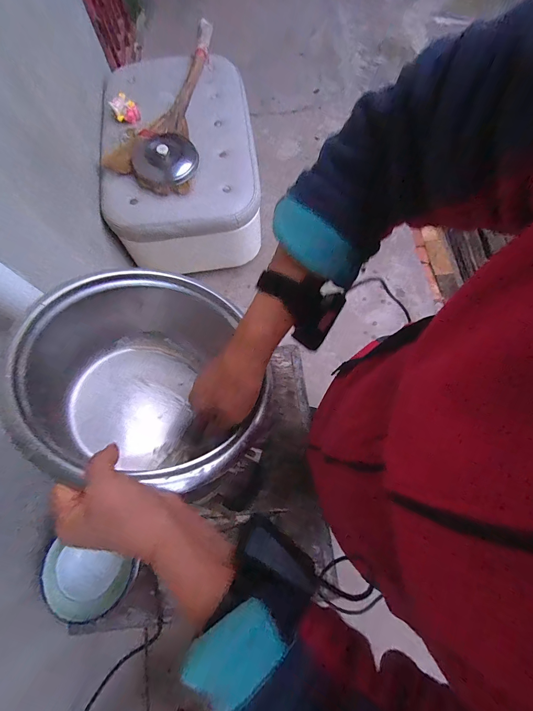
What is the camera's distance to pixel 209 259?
145.1 cm

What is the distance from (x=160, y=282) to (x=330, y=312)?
222mm

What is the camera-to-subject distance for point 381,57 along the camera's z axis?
1.965m

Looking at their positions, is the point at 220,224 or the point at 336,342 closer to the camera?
the point at 220,224

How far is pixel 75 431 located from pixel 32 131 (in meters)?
0.916

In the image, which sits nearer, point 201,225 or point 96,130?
point 201,225

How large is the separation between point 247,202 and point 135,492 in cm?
113.9

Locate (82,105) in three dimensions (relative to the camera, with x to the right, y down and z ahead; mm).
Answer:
(-684, -930, 1220)

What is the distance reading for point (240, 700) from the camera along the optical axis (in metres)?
0.214

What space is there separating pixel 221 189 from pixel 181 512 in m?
1.195

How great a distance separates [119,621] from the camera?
676 mm

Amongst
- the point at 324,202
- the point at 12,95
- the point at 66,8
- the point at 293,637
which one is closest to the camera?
the point at 293,637

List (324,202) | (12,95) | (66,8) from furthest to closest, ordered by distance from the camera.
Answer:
(66,8), (12,95), (324,202)

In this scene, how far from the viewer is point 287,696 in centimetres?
22.0

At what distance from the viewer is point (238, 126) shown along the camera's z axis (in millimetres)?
1320

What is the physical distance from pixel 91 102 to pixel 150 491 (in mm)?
1579

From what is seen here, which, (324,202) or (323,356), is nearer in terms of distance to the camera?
(324,202)

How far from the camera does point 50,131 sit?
3.186 ft

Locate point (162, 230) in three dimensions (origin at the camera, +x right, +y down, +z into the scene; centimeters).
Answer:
(-38.0, -45.7, 120.0)

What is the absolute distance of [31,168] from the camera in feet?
2.758

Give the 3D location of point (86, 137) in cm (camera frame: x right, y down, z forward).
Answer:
(-67.7, -82.1, 123.6)

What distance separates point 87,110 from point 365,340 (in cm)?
142.4

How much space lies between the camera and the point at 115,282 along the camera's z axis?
40.2cm
